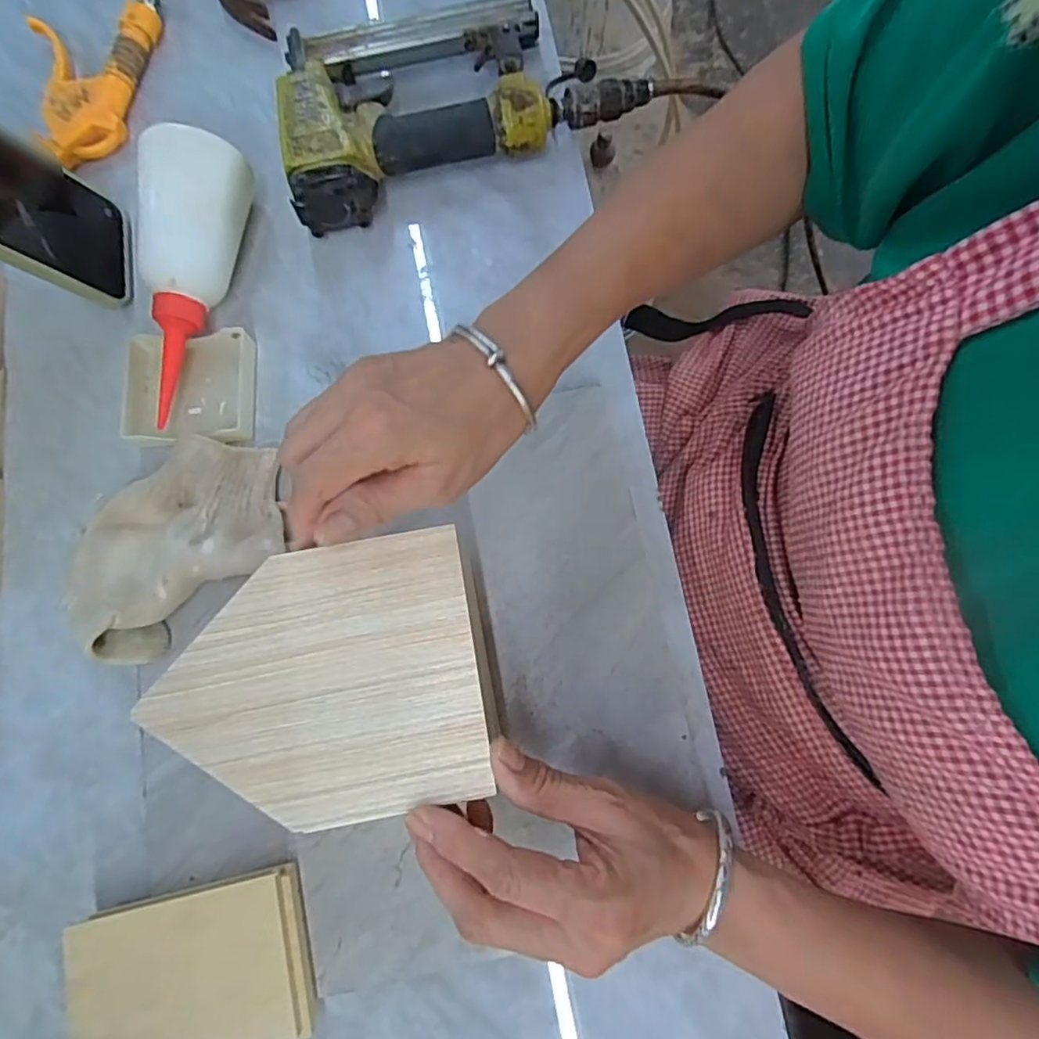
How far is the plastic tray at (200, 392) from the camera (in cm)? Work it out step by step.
Endpoints: (124, 385), (255, 385)
Real span ≈ 8.4 cm
Span in pixels = 255 - 124 = 131 px
Focal length ≈ 610 px
Depth = focal length * real span / span in pixels = 610 * 8.4 / 131 = 39.1 cm
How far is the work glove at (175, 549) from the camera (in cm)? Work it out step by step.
Endpoints: (71, 626), (277, 450)
Real span ≈ 15.8 cm
Span in pixels = sqrt((277 - 71)^2 + (626 - 450)^2) = 271 px
Depth = focal length * real span / span in pixels = 610 * 15.8 / 271 = 35.6 cm
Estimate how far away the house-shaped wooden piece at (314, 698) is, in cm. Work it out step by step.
Endpoints: (131, 719), (486, 651)
Real span ≈ 15.8 cm
Span in pixels = sqrt((486 - 131)^2 + (719 - 651)^2) = 361 px
Depth = focal length * real span / span in pixels = 610 * 15.8 / 361 = 26.7 cm
